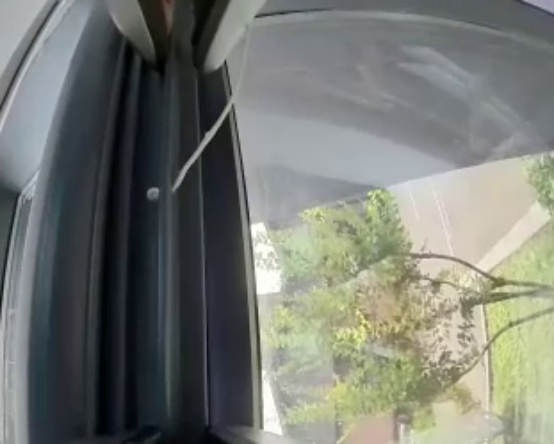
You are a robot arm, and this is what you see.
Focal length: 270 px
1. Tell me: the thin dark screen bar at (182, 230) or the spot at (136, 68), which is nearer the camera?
the thin dark screen bar at (182, 230)
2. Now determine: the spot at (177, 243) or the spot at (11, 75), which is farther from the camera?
the spot at (11, 75)
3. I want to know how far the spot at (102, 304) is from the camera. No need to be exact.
9 centimetres
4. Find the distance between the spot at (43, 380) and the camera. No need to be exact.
6 centimetres
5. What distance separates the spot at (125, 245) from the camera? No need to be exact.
10 centimetres
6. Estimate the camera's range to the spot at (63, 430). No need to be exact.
6 centimetres
